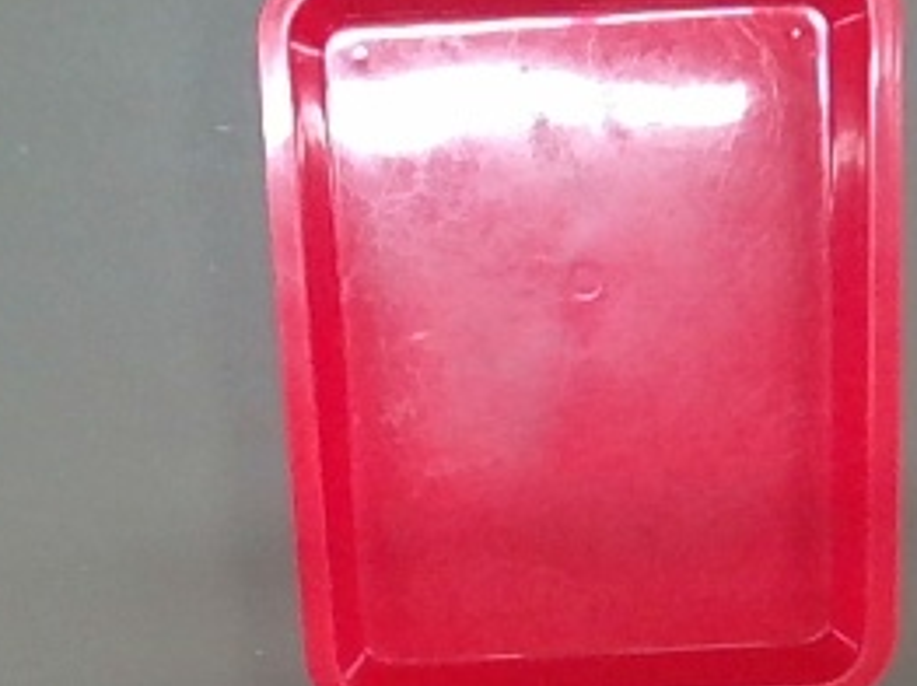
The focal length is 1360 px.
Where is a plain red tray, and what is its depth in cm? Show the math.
Pixel: (582, 176)
Opposite edges: (284, 344), (892, 315)
Apparent size = sqrt((892 - 284)**2 + (344 - 315)**2) = 609 px
Physical size ~ 26.0 cm
Distance from the camera = focal length * physical size / apparent size = 1360 * 26.0 / 609 = 58.1 cm
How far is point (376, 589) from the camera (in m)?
0.626
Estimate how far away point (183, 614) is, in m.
0.629
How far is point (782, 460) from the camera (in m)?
0.614
